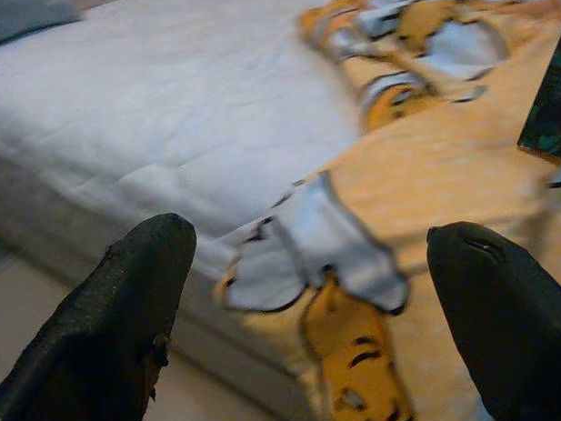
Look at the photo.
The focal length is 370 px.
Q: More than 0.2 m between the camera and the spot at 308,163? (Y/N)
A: Y
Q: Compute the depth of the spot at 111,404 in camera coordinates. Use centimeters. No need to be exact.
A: ~6 cm
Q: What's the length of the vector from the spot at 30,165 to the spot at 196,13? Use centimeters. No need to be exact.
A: ~56 cm
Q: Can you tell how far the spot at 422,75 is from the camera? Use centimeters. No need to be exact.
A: ~45 cm
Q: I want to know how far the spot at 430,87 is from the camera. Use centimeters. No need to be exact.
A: ~43 cm
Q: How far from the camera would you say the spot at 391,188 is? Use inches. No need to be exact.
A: ~13 in
